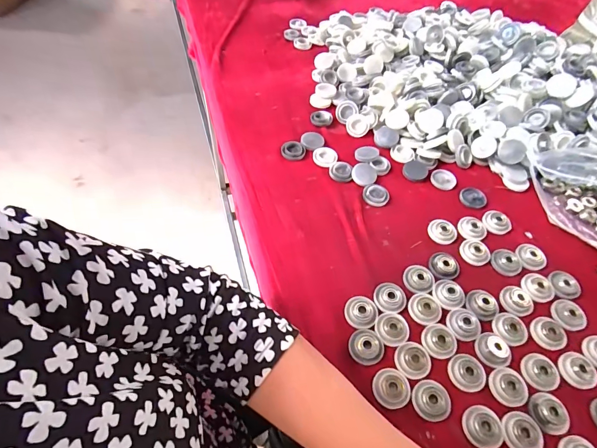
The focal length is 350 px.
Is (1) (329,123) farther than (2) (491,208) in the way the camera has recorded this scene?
Yes

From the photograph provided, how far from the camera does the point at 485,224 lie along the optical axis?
46.1 centimetres

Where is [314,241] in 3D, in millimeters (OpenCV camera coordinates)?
(19, 21, 416)

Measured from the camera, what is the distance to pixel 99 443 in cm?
17.7

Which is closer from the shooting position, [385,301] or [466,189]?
[385,301]

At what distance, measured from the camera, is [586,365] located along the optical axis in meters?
0.350

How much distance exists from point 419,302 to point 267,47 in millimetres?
548

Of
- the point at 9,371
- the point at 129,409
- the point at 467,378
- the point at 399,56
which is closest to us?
the point at 9,371

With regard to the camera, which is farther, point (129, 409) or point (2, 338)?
point (129, 409)

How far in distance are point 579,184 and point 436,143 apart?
0.206 meters

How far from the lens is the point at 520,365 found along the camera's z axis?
355 mm

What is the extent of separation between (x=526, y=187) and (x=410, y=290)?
10.08 inches

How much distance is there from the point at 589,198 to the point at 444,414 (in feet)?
1.275

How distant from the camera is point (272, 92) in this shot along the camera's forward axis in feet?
1.923

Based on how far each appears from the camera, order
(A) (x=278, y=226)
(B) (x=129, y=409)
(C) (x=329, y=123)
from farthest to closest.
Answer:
(C) (x=329, y=123)
(A) (x=278, y=226)
(B) (x=129, y=409)

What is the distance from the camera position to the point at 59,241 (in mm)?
219

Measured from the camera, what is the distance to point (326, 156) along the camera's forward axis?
1.647 ft

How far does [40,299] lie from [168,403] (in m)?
0.100

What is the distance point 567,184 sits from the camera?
19.82 inches

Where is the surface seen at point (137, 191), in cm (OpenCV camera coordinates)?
(-66.5, -13.5, 146.5)

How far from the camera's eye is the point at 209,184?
1.399 metres

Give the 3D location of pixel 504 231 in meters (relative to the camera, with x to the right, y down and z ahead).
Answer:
(0.264, 0.010, 0.454)

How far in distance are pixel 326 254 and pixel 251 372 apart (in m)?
0.169
